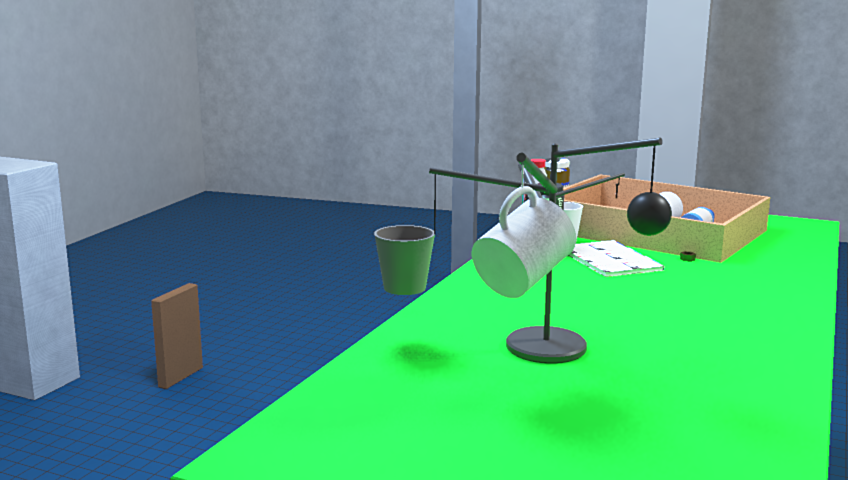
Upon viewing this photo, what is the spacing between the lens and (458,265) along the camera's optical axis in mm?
3503

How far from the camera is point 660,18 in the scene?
3.523m

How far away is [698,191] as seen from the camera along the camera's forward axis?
6.713 feet

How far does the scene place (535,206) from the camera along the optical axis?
117.0 cm

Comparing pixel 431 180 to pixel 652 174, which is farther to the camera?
pixel 431 180

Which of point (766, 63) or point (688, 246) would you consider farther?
point (766, 63)

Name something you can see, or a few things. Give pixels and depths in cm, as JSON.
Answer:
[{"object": "cup", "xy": [404, 257], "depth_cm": 128.4}, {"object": "ball", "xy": [649, 213], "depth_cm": 114.7}]

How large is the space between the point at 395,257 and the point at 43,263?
5.647 ft

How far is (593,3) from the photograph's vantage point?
443.5 centimetres

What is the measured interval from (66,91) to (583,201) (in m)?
2.921

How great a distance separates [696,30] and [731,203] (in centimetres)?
167.9

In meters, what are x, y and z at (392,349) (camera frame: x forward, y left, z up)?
(1.329, 0.046, -0.160)

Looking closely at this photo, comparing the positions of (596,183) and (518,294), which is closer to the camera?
(518,294)

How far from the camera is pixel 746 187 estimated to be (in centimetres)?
443.8

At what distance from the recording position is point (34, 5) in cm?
391.7

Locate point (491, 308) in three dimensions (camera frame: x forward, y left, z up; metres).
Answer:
(1.499, -0.111, -0.113)

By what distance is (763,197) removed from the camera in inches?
77.31

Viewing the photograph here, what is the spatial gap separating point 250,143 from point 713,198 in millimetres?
3609
